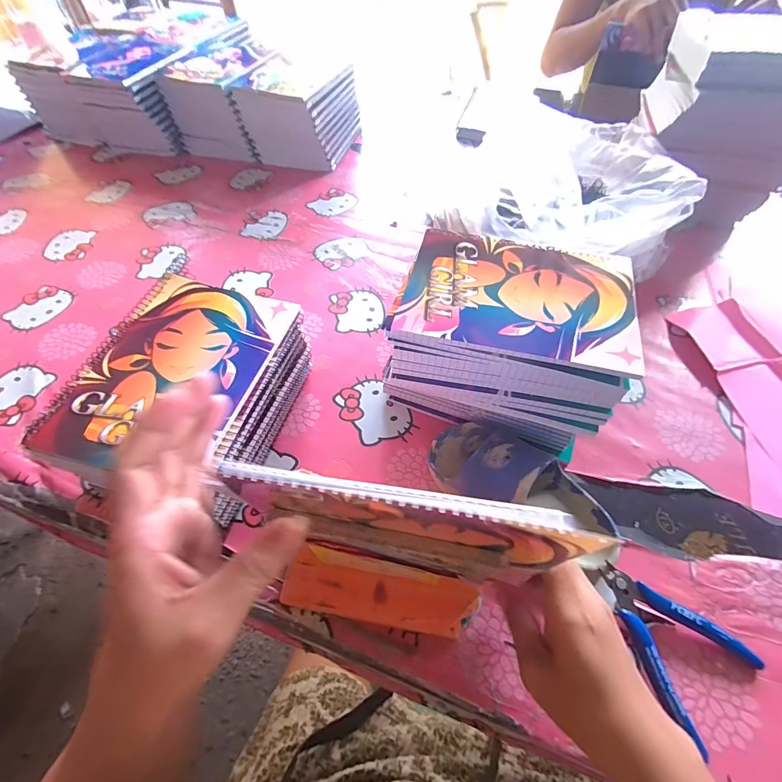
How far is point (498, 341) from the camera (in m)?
0.33
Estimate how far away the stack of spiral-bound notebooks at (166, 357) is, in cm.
37.8
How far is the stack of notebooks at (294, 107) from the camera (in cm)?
73.3
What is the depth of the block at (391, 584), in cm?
32.0
